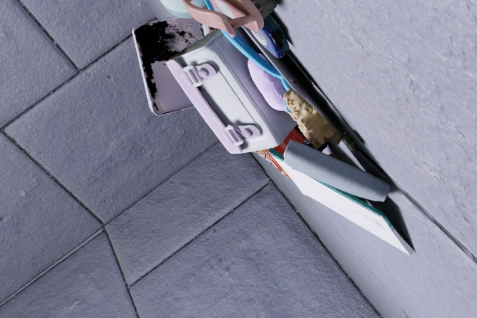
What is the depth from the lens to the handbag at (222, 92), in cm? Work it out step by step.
Opposite edges: (192, 43), (270, 148)
True span parallel to the image plane ≈ 21.1 cm
Apparent span = √((270 − 192)² + (148 − 43)²) = 131 px
Focal length ≈ 580 px
Distance from the camera = focal length × true span / apparent span = 580 × 21.1 / 131 = 93.4 cm
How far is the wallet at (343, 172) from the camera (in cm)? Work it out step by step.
Opposite edges: (284, 151), (387, 196)
True span parallel to the image plane ≈ 14.2 cm
Apparent span = √((387 − 284)² + (196 − 151)²) = 112 px
Distance from the camera = focal length × true span / apparent span = 580 × 14.2 / 112 = 73.5 cm
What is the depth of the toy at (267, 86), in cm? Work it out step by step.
Opposite edges: (252, 60), (286, 111)
True span parallel to the image plane ≈ 9.1 cm
Apparent span = √((286 − 252)² + (111 − 60)²) = 61 px
Distance from the camera = focal length × true span / apparent span = 580 × 9.1 / 61 = 86.5 cm
